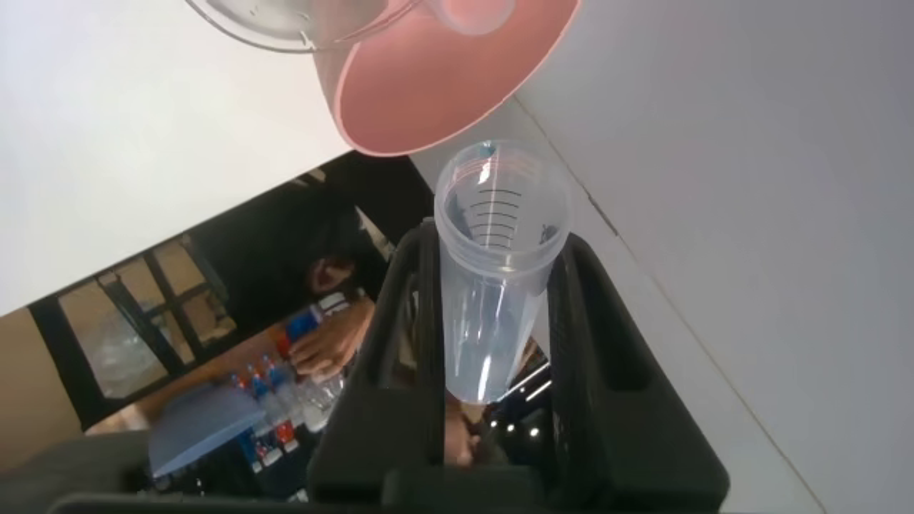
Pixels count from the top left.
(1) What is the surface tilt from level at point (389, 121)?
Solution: approximately 70 degrees
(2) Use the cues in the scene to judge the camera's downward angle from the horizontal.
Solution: approximately 9 degrees
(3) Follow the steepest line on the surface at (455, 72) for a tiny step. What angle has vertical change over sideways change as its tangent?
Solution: approximately 71 degrees
